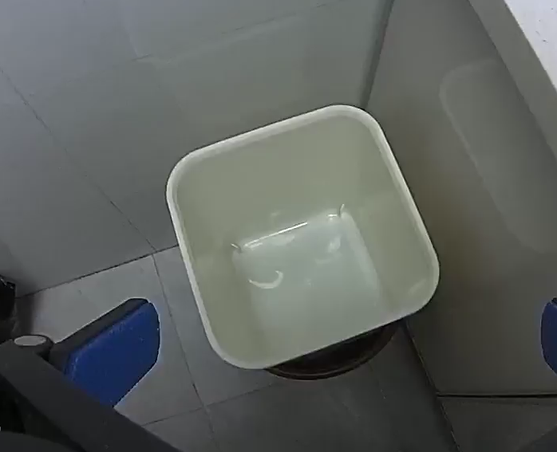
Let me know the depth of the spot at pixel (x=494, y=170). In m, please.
0.418 metres
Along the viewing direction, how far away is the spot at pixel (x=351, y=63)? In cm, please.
58.9 centimetres
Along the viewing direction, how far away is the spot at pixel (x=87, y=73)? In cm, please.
46.1 centimetres
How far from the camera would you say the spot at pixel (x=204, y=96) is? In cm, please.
55.9 centimetres
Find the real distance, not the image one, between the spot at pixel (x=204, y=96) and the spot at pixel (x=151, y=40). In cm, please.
11.7 centimetres
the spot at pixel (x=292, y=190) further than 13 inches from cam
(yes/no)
yes
